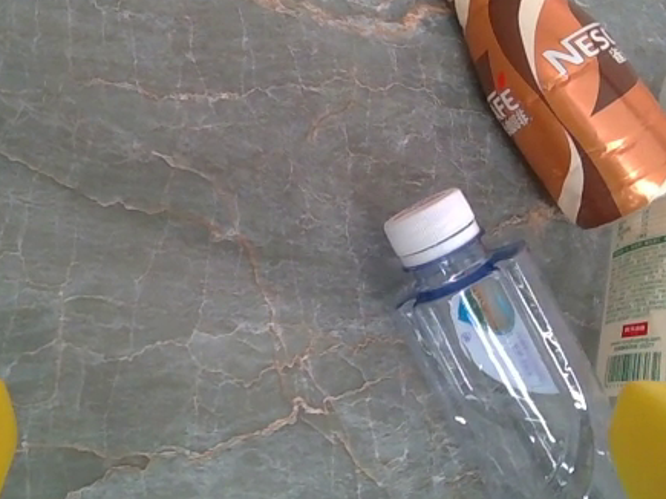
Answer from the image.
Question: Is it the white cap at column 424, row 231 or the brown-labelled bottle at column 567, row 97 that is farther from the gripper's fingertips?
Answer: The brown-labelled bottle

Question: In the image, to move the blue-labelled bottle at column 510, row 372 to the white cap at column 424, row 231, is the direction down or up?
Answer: Up

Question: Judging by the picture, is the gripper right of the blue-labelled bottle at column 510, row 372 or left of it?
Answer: Left

